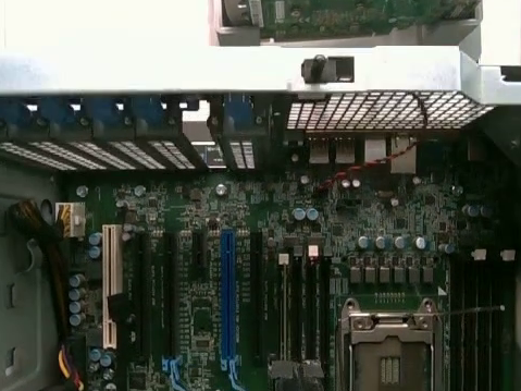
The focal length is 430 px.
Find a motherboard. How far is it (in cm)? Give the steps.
Pixel: (242, 272)
Edge pixels: (70, 308), (449, 277)
Size in pixels = sqrt((449 - 70)**2 + (308 - 277)**2) = 380 px
True size ~ 27.3 cm
Distance from the camera = focal length * true size / size in pixels = 430 * 27.3 / 380 = 30.9 cm
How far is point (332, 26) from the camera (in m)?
0.294
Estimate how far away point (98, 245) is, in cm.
30.4
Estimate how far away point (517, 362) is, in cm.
30.7
